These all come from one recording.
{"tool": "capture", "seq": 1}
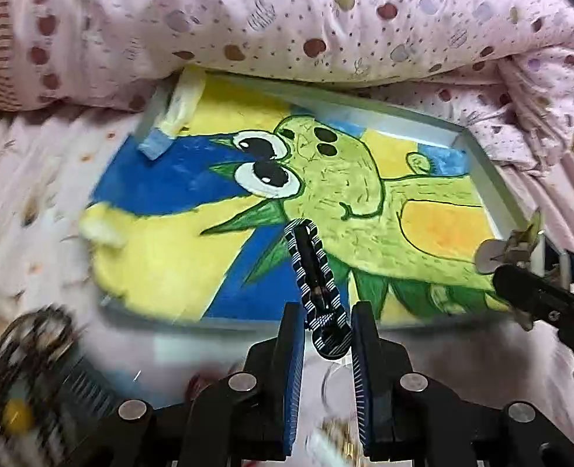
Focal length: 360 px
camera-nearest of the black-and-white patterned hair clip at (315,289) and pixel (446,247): the black-and-white patterned hair clip at (315,289)
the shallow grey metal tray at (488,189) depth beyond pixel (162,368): 17.0 cm
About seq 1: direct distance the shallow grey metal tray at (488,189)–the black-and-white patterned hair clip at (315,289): 31.5 cm
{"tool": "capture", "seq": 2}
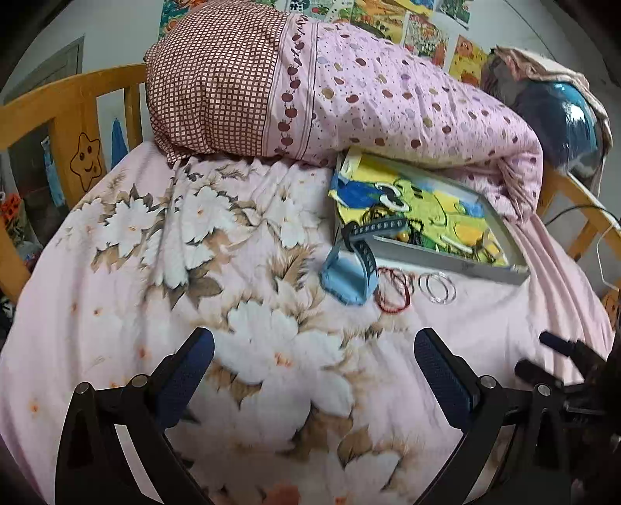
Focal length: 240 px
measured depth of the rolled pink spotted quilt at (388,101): 31.5 cm
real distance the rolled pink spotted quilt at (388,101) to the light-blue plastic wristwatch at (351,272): 30.1 cm
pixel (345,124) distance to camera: 32.9 cm
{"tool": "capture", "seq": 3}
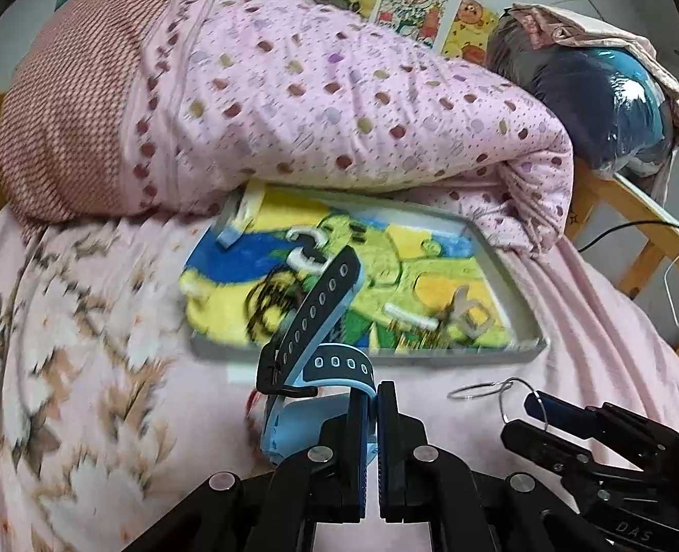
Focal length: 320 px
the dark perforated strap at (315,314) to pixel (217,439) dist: 15.3 cm
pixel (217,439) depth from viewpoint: 18.3 cm
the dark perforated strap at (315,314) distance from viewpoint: 9.5 cm
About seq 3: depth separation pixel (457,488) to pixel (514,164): 38.1 cm
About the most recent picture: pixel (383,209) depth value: 43.8 cm
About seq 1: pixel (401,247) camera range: 28.1 cm
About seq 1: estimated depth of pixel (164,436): 6.3 cm
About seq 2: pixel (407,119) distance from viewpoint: 32.6 cm
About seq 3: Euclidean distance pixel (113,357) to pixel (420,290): 31.7 cm
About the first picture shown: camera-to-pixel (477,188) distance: 36.4 cm
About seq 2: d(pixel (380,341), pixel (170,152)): 43.9 cm
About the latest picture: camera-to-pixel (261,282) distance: 30.8 cm
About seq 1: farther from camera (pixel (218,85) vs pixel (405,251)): pixel (218,85)
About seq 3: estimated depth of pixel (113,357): 19.7 cm
